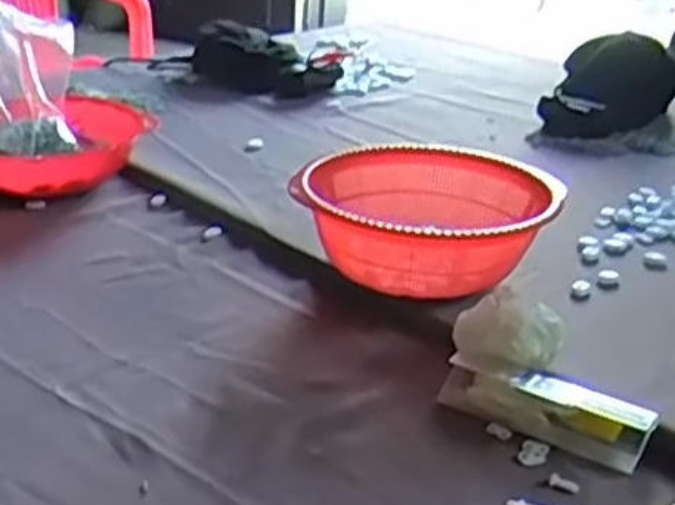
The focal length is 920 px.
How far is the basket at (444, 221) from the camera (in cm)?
86.8
